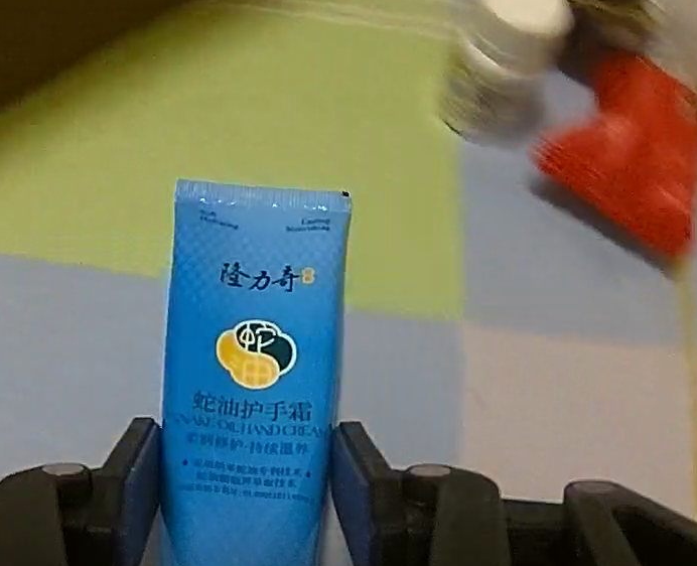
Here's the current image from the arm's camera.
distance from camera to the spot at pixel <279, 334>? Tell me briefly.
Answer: Looks like 14.3 centimetres.
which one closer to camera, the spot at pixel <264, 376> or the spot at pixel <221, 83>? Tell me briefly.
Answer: the spot at pixel <264, 376>
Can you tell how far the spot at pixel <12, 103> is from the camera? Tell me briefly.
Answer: Roughly 19.9 centimetres.
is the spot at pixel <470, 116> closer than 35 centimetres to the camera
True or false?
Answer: True.
